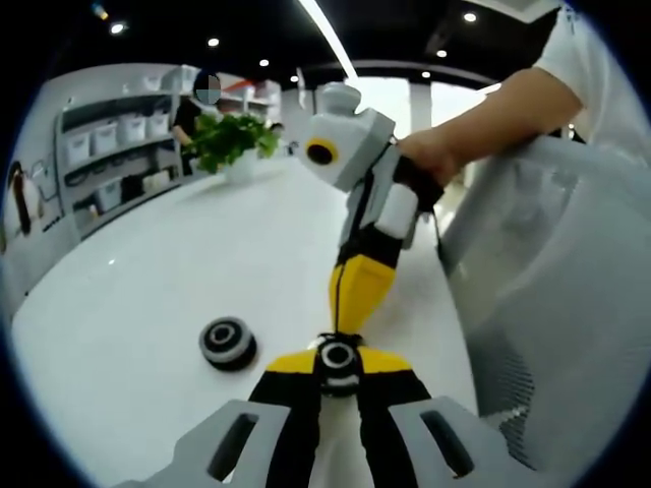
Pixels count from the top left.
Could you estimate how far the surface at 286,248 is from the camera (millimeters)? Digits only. 286
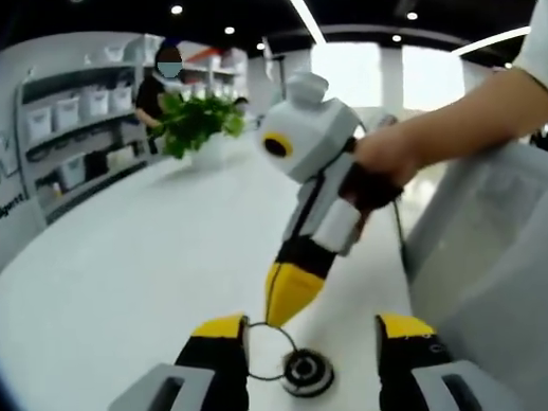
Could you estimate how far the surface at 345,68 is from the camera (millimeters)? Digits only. 4312
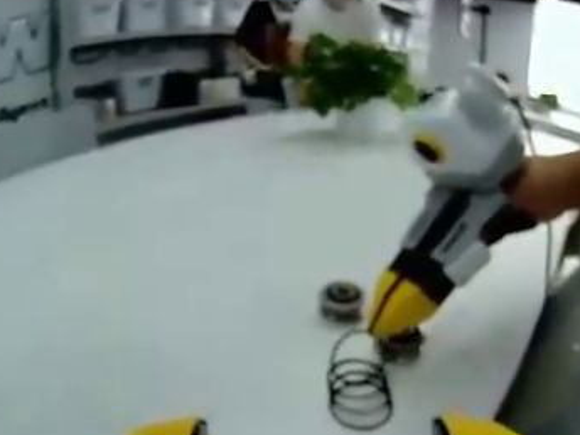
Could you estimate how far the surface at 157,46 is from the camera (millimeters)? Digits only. 2448
